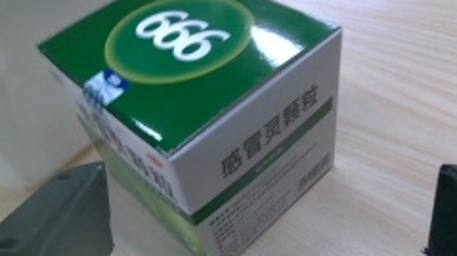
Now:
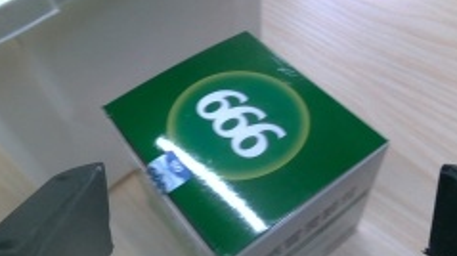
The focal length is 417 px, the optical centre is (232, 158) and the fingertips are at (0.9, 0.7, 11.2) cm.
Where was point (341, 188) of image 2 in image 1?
[298, 78]
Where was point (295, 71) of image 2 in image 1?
out of view
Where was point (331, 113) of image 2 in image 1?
[277, 14]
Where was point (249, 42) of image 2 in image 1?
out of view
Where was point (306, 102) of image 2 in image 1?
[250, 8]
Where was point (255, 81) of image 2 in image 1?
[195, 0]
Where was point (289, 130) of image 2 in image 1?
[233, 32]
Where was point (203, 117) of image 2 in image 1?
[143, 36]
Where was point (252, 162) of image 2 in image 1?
[195, 63]
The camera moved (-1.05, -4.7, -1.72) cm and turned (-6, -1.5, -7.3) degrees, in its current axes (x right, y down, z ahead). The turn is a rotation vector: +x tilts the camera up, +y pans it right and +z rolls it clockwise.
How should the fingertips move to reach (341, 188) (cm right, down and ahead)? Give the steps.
Match in image 1: (298, 78)
Lens distortion: small
Corrected for the turn = (298, 78) rotated by (6, 1.5, 7.3) degrees = (324, 41)
Parallax in y = 41 - 188 = -147 px
Pixels from centre = 41 - 158 = -117 px
Depth = (focal length × move down - pixels from centre × move ahead) / parallax = (417 × (-4.7) - (-117) × (-1.72)) / (-147) = (-1959.9 - 201.24) / (-147) = -2161.14 / (-147) = 14.7 cm
Right of the camera = (x - centre x) × depth / focal length = (341 - 232) × 14.7 / 417 = 3.8 cm
Down from the camera = (y - centre y) × depth / focal length = (188 - 158) × 14.7 / 417 = 1.1 cm
From the fingertips = (right, down, depth) - fingertips = (3.8, 1.1, 14.7) - (0.9, 0.7, 11.2) = (2.9, 0.4, 3.5) cm
Would closing now pinch that exact spot? no
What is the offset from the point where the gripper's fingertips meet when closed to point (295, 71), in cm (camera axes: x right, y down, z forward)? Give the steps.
Match in image 1: out of view, so can't triangulate
Depth ≈ 17.4 cm
Right of the camera = (x - centre x) × depth / focal length = (295 - 232) × 17.4 / 417 = 2.6 cm
Down from the camera = (y - centre y) × depth / focal length = (71 - 158) × 17.4 / 417 = -3.6 cm
From the fingertips = (right, down, depth) - fingertips = (2.6, -3.6, 17.4) - (0.9, 0.7, 11.2) = (1.7, -4.3, 6.2) cm
Would closing now pinch that exact spot? no
